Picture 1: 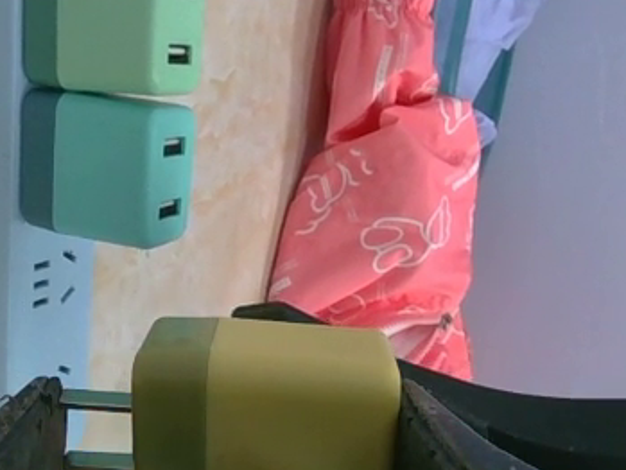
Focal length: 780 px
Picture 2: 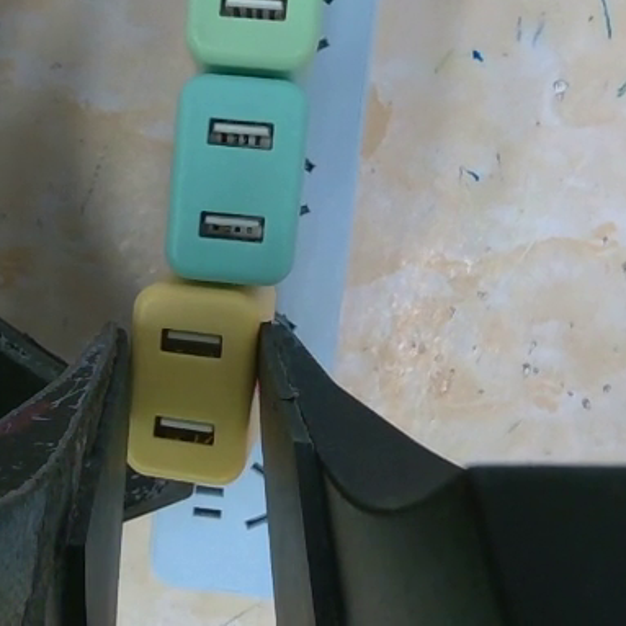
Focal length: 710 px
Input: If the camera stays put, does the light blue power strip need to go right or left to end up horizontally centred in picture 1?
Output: right
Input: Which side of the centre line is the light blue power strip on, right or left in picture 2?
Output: left
